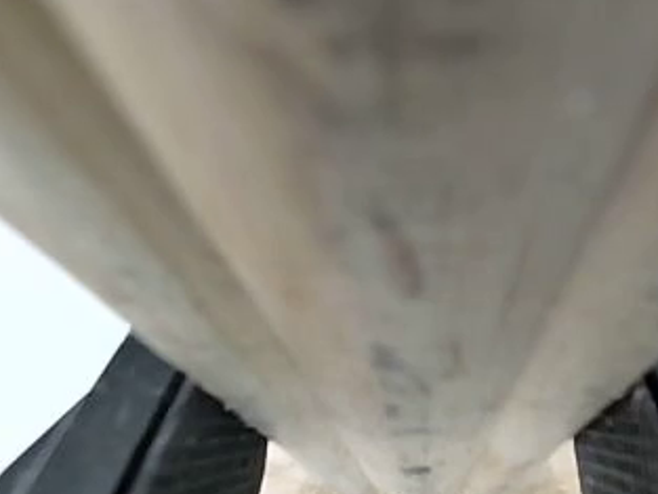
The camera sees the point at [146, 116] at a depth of 1.6 inches.
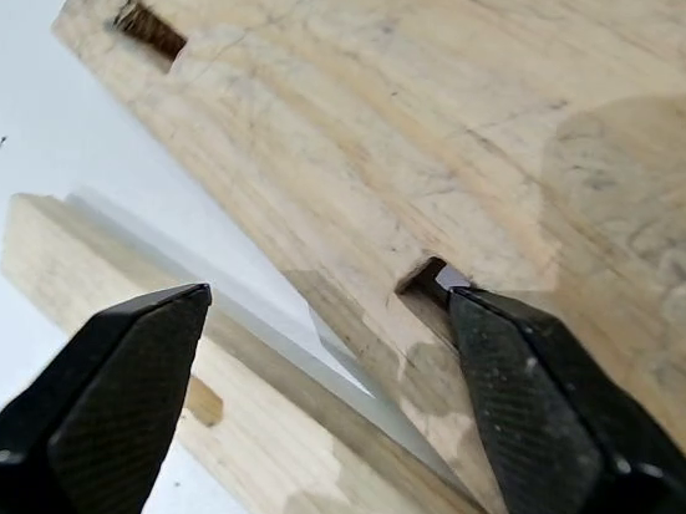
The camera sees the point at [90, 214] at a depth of 6.6 inches.
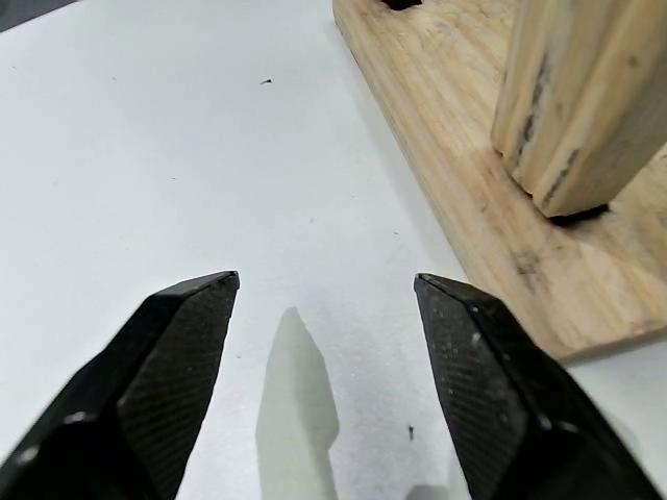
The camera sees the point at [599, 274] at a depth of 3.9 inches.
